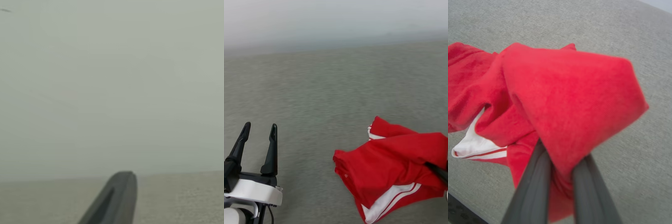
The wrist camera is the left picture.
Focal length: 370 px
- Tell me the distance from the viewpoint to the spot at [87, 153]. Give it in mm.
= 603
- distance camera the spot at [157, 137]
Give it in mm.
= 591
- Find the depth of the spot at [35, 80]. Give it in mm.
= 568
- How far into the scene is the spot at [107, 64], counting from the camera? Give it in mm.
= 557
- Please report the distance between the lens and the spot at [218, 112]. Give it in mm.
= 573
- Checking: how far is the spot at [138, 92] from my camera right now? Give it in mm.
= 568
